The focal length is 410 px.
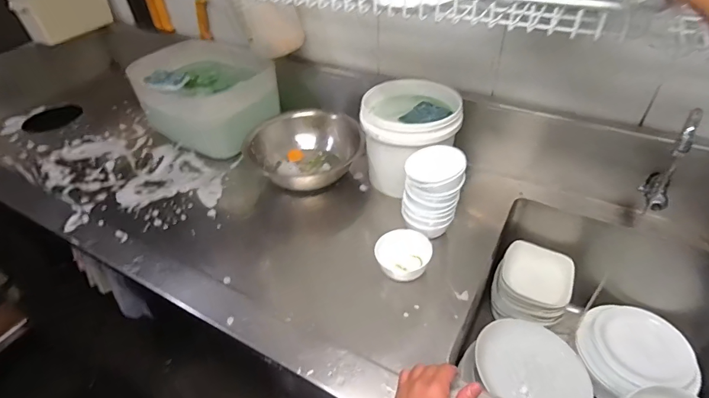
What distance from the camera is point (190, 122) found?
1.053 meters

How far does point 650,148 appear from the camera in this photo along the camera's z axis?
82.1 cm

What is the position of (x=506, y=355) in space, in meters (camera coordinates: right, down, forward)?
(0.313, 0.322, 0.839)

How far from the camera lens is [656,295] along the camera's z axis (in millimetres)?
927

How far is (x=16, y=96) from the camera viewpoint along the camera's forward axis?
139.4cm

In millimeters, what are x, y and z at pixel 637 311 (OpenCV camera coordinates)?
(656, 261, 951)

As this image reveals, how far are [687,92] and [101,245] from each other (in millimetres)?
1176

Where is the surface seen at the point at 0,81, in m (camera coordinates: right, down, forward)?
(-1.209, -0.402, 1.368)

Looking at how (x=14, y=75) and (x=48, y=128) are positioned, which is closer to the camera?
(x=48, y=128)

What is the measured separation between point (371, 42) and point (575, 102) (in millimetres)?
500

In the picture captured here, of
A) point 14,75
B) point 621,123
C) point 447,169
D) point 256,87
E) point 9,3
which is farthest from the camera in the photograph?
point 14,75

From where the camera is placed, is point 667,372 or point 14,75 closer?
point 667,372

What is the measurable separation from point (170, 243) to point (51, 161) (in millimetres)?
532

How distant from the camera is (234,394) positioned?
4.704 feet

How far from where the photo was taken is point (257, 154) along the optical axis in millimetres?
1001

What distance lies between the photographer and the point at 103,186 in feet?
3.343

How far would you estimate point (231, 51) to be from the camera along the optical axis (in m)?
1.297

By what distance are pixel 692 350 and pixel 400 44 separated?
3.122 ft

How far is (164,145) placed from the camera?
3.756 ft

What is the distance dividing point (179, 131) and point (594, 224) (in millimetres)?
1075

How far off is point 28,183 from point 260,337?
2.667 feet

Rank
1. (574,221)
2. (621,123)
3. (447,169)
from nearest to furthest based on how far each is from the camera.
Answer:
(447,169) < (621,123) < (574,221)

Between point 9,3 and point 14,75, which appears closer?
point 9,3
